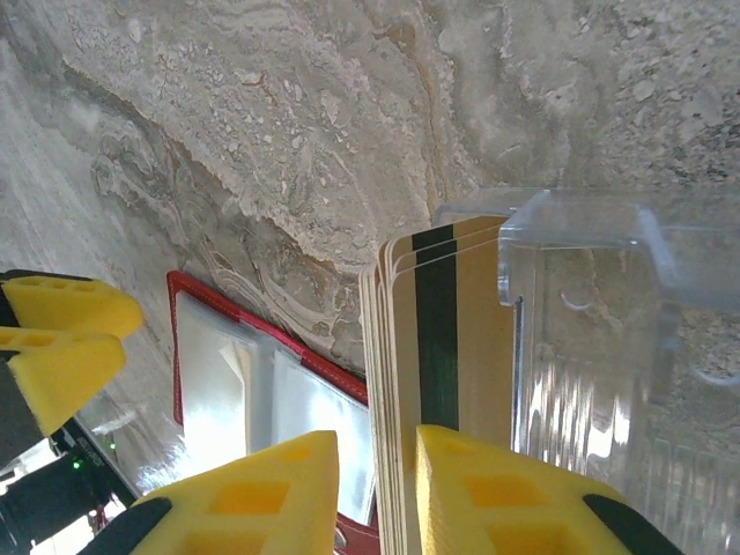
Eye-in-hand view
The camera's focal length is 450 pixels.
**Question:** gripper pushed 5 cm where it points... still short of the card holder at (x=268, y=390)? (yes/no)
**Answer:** yes

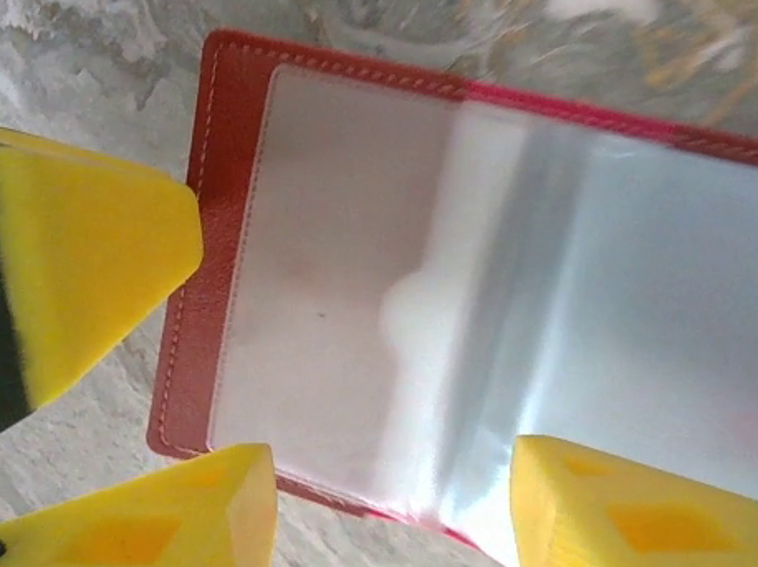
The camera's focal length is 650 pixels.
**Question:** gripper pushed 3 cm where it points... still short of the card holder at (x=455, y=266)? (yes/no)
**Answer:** yes

